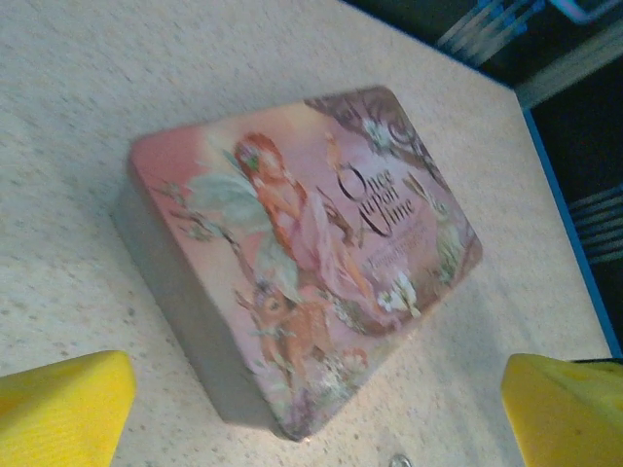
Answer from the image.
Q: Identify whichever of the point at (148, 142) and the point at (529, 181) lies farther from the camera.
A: point at (529, 181)
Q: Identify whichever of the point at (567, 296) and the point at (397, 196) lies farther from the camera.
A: point at (567, 296)
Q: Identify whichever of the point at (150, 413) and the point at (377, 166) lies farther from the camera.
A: point at (377, 166)
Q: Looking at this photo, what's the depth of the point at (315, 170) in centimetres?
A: 25.4
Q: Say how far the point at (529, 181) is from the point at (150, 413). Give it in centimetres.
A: 67.0
